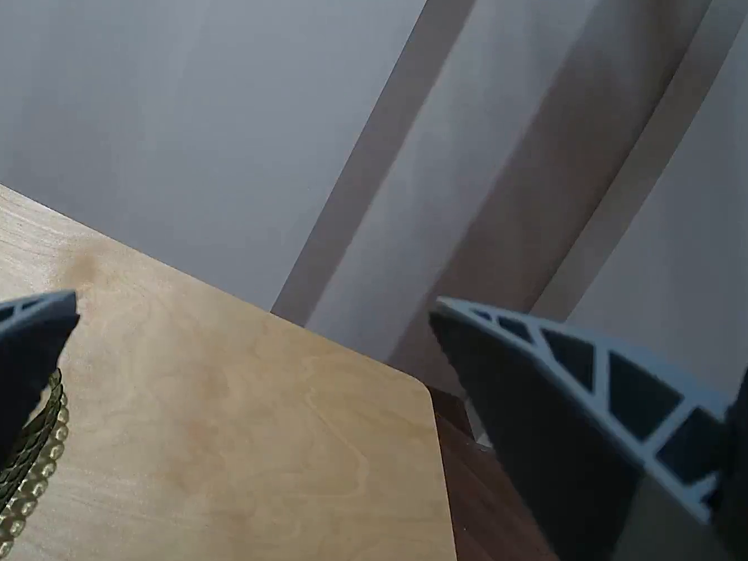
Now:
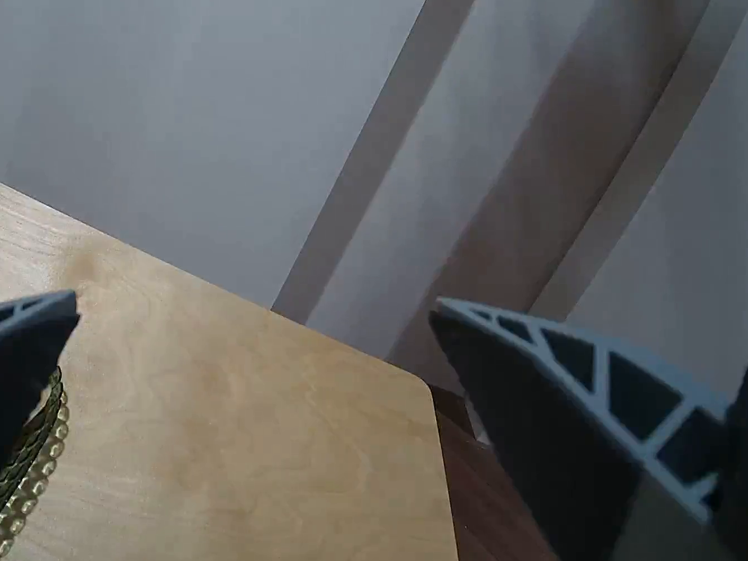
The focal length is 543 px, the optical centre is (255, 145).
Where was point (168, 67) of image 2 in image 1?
[169, 69]
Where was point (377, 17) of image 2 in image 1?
[377, 19]
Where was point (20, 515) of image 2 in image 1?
[20, 516]
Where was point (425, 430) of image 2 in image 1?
[424, 432]
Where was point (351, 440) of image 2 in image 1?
[350, 442]
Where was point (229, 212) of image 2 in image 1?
[229, 213]
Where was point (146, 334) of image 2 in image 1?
[146, 336]
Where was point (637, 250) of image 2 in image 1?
[637, 253]
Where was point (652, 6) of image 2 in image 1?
[652, 8]
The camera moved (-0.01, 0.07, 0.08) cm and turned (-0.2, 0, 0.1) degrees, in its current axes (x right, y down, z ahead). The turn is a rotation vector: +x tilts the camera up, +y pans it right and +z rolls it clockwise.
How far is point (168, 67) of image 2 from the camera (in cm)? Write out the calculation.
Match in image 1: (169, 69)
Lens distortion: small
Corrected for the turn = (169, 69) rotated by (0.2, 0, -0.1) degrees = (169, 67)
Disparity in x = 169 - 168 = 1 px, too small to triangulate
Depth ~ 164.0 cm
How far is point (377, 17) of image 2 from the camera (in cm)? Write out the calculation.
Match in image 1: (377, 19)
Lens distortion: small
Corrected for the turn = (377, 19) rotated by (0.2, 0, -0.1) degrees = (377, 17)
Disparity in x = 377 - 377 = 0 px, too small to triangulate
Depth ~ 137.4 cm
